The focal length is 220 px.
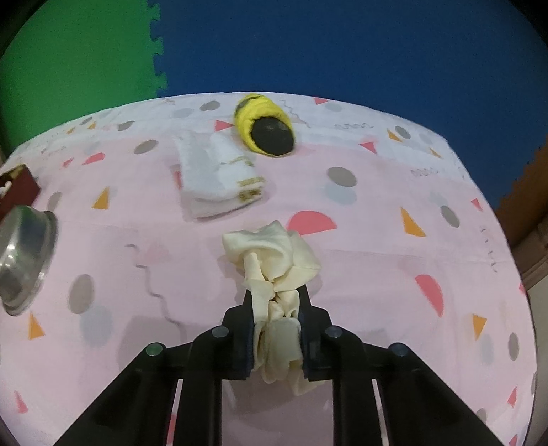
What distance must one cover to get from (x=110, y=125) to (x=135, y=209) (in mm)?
240

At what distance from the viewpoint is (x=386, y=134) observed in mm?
281

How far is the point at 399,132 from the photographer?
293mm

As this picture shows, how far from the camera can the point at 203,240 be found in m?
0.148

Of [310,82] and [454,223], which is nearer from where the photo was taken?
[454,223]

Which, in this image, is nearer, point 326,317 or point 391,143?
point 326,317

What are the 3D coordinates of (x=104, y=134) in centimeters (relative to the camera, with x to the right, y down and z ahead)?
(-26.3, -14.2, 24.6)

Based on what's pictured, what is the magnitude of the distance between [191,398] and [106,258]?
0.141m

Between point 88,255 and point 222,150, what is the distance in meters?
0.143

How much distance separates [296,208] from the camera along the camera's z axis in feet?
0.568

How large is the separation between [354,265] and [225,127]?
0.701ft

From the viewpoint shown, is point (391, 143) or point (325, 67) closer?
point (391, 143)

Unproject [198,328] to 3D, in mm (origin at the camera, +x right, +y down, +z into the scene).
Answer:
(-44, 60, 111)

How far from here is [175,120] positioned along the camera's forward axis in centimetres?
26.1

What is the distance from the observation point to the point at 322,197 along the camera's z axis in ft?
0.604

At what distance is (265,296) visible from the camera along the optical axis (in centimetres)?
9.1

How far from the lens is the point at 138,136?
236mm

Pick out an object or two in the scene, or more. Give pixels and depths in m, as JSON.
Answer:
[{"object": "cream cloth", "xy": [275, 263], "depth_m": 0.102}]
